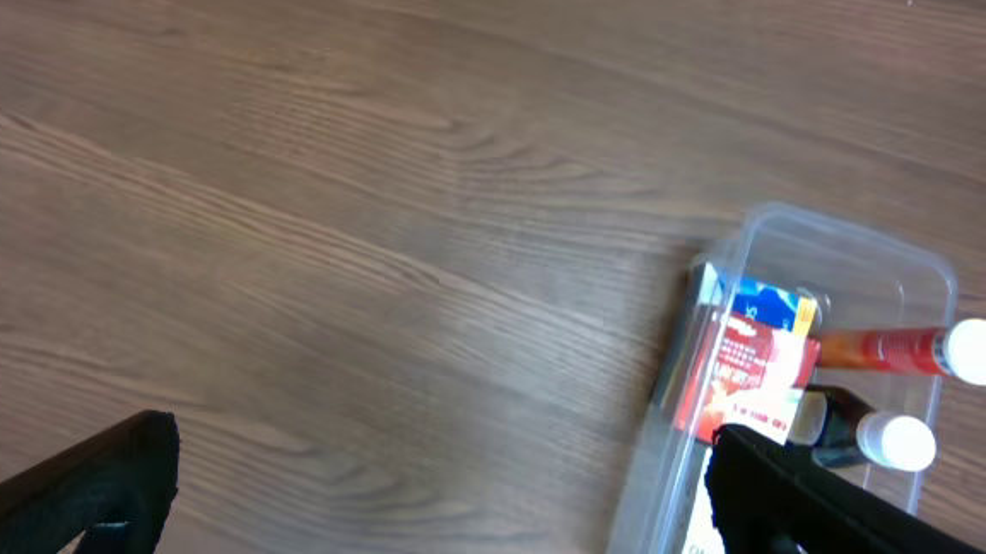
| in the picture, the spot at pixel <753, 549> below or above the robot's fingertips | below |
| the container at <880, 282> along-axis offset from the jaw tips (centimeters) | 25.4 |
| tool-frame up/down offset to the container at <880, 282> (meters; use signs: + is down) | 0.113 |
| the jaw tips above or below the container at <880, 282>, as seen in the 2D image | below |
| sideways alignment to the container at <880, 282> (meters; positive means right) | 0.298 |
